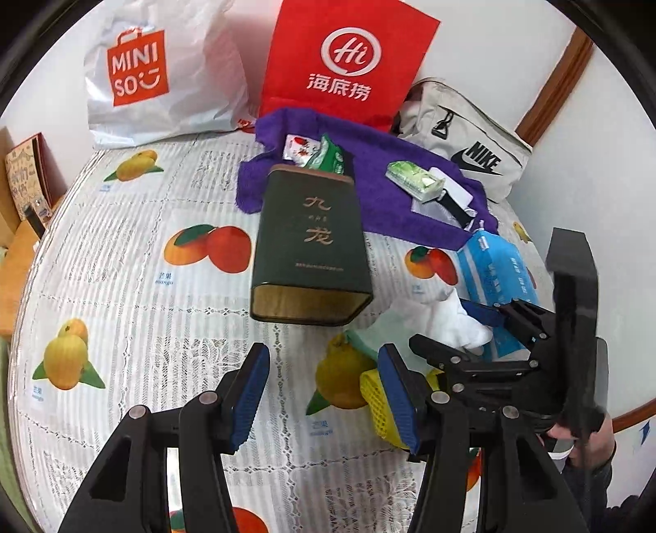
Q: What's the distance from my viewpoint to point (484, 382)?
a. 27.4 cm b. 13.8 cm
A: b
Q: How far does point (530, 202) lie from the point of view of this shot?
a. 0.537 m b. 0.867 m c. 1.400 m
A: a
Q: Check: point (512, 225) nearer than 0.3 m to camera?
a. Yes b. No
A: b
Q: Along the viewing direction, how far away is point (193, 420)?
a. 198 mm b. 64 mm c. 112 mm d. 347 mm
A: b
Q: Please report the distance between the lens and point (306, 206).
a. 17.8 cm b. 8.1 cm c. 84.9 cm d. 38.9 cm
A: a
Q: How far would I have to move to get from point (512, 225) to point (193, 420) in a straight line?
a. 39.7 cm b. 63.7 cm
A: b
